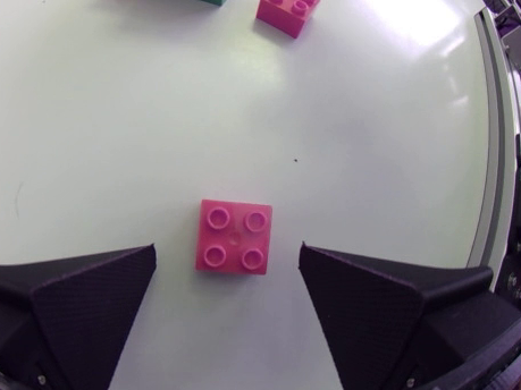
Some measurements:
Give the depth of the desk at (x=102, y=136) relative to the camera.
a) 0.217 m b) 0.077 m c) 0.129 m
c

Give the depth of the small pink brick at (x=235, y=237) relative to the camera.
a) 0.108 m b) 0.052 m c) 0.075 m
a

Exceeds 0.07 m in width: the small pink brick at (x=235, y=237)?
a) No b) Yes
a

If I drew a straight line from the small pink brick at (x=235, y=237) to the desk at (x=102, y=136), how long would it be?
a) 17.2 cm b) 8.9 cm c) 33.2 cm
b

